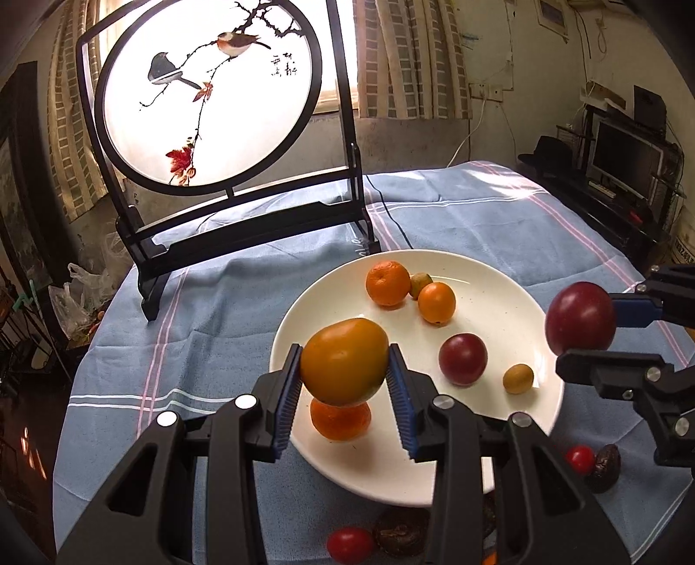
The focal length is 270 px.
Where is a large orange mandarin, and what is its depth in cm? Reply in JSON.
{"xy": [343, 361], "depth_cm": 9.8}
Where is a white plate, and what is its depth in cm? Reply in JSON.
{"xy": [372, 466], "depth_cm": 15.6}
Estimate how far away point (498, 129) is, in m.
0.908
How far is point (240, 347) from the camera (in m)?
0.264
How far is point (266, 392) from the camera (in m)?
0.084
